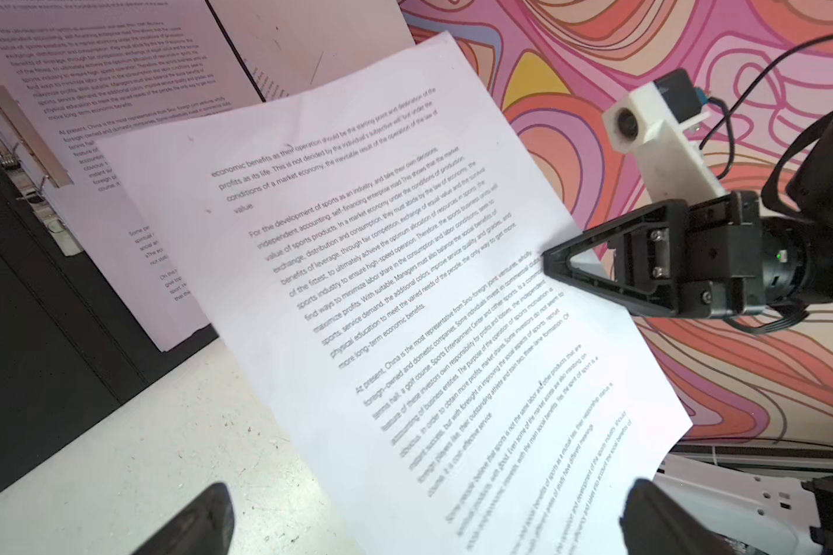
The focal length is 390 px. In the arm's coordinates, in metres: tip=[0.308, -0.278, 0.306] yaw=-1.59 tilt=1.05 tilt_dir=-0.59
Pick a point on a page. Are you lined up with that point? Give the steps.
Page: at (470, 396)
Spot straight below the gripper: (145, 463)
Gap right in the picture ~ 0.088 m
Gap up in the picture ~ 0.035 m
Picture right, in the arm's axes = (cos(yaw), sin(yaw)) = (cos(-1.59), sin(-1.59)) = (-0.019, -1.000)
Picture up, in the arm's axes = (-sin(yaw), cos(yaw)) = (1.000, -0.019)
Move = gap right * picture right + gap up * picture up = 0.088 * (-0.019, -1.000) + 0.035 * (1.000, -0.019) = (0.033, -0.089) m
New position = tip + move = (0.308, -0.278) + (0.033, -0.089) = (0.341, -0.367) m
Length of the move = sqrt(0.033**2 + (-0.089)**2) = 0.095 m
Lined up (within 0.02 m)? 0.095 >= 0.02, so no
